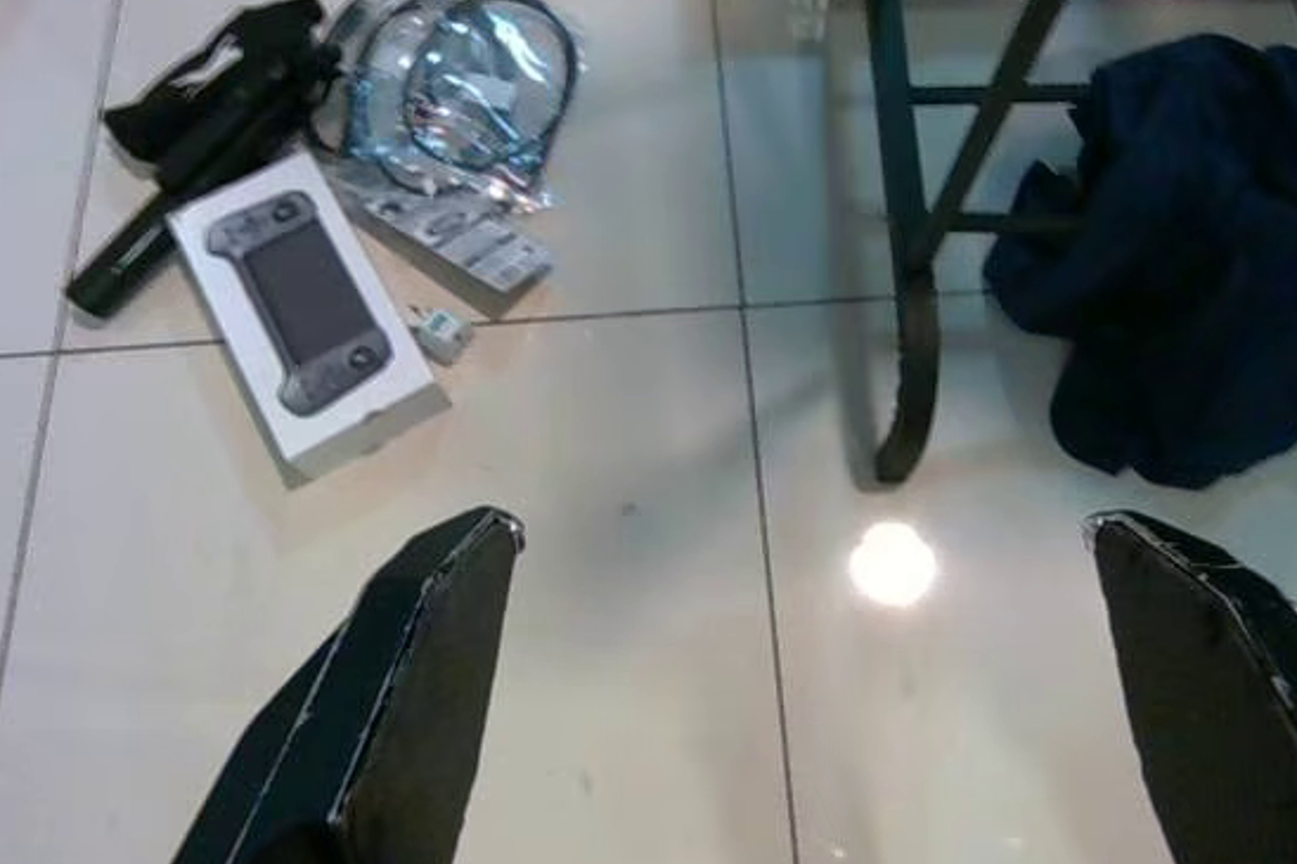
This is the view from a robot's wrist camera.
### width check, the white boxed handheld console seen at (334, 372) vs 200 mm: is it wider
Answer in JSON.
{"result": false}

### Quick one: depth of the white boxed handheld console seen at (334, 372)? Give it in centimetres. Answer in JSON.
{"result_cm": 72.8}

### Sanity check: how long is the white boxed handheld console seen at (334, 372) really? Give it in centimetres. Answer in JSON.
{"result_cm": 24.5}

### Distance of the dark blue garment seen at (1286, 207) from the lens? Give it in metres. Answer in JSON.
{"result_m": 0.713}

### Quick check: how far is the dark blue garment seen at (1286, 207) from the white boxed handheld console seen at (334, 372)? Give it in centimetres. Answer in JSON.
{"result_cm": 72.0}

